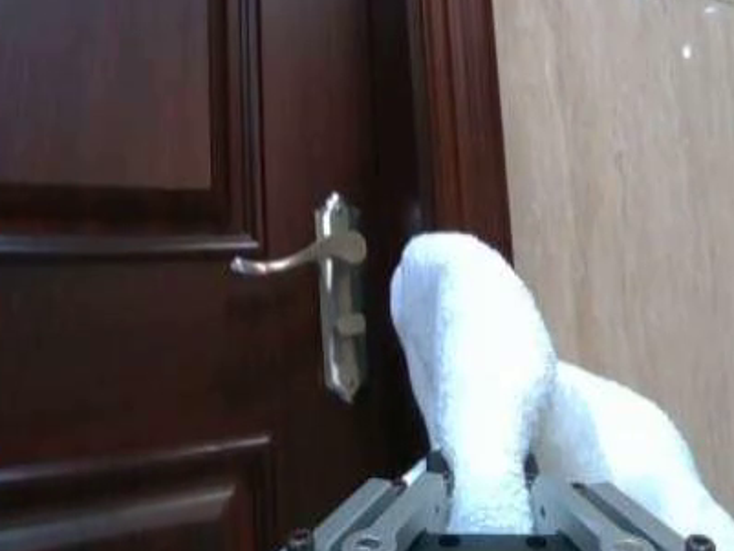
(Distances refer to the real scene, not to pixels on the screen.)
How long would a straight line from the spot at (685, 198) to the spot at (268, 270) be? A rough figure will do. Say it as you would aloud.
Forty-four centimetres

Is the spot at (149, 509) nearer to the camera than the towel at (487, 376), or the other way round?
The towel at (487, 376)

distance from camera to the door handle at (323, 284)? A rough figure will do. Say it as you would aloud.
Fifty-eight centimetres

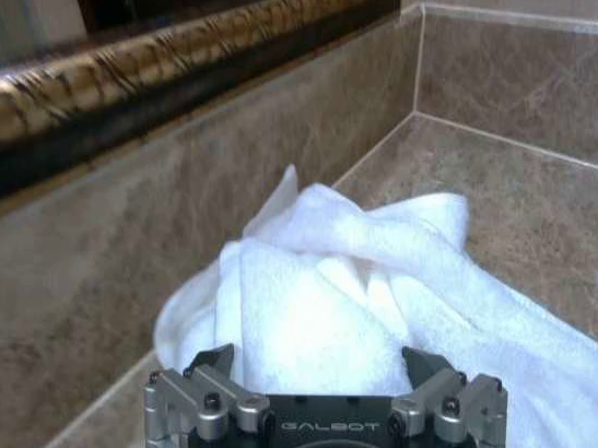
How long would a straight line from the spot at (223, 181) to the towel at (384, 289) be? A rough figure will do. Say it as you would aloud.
Fourteen centimetres

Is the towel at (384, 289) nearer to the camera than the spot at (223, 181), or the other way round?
The towel at (384, 289)

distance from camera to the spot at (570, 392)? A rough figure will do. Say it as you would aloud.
Nineteen centimetres

